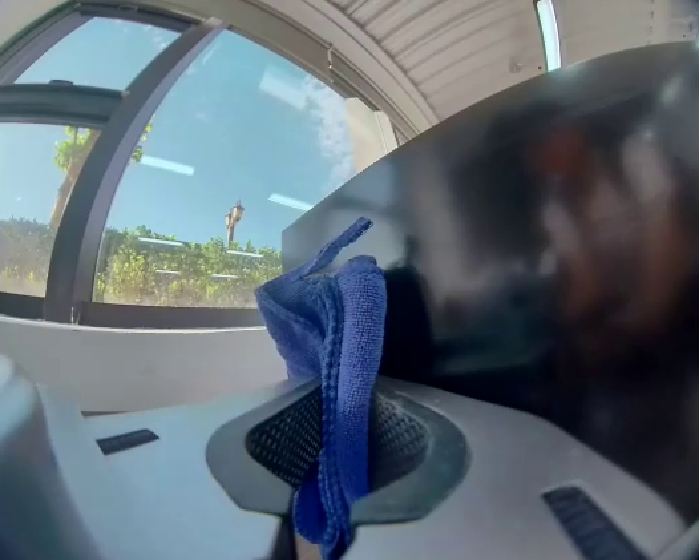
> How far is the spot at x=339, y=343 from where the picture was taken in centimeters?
Roughly 8.6cm.
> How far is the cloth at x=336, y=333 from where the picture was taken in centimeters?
Roughly 8.7cm.
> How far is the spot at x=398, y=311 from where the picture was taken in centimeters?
Roughly 9.4cm.
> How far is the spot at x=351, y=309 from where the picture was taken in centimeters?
Roughly 8.4cm.
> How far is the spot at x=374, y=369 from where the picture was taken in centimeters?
Roughly 8.1cm.
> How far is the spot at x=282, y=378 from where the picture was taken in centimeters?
Roughly 27.5cm.
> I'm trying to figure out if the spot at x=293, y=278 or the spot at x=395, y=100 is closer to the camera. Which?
The spot at x=293, y=278 is nearer the lens.
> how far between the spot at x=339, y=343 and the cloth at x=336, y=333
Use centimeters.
It's about 0.5cm.
